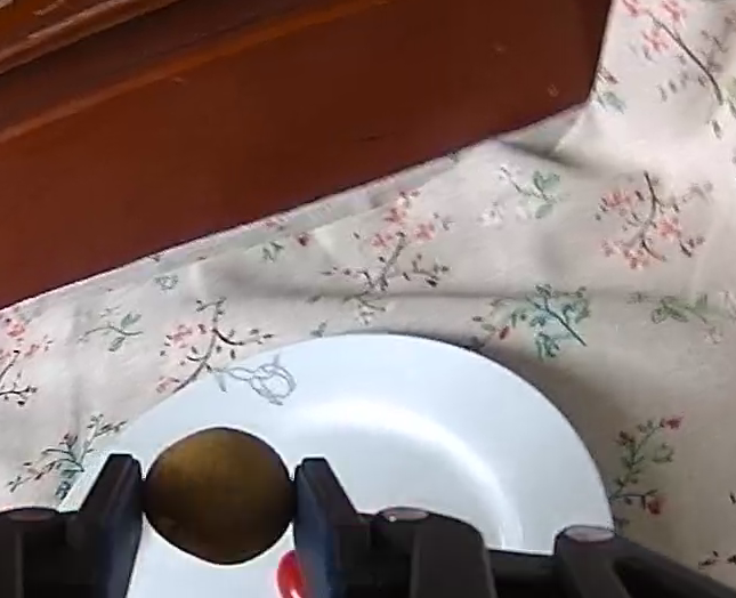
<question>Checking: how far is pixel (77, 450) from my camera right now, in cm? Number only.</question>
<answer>35.0</answer>
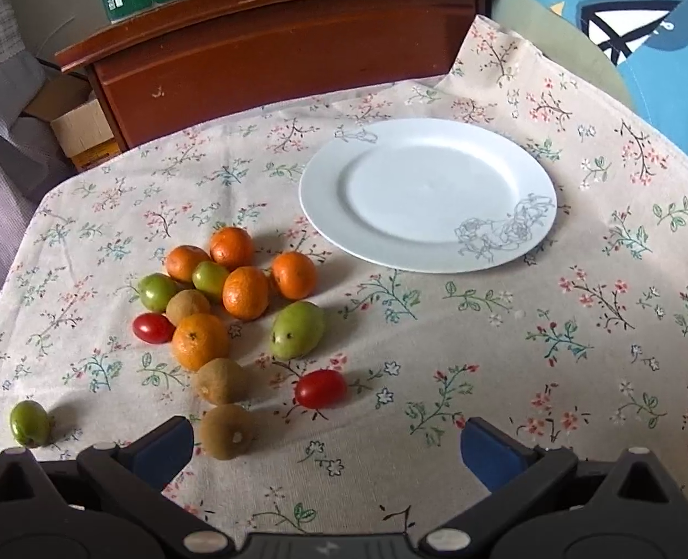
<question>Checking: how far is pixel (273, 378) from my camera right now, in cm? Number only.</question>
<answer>22.8</answer>
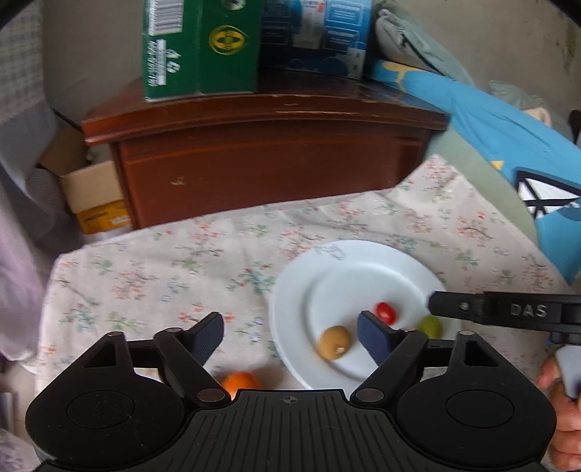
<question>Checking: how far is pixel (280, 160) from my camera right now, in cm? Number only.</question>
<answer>32.0</answer>
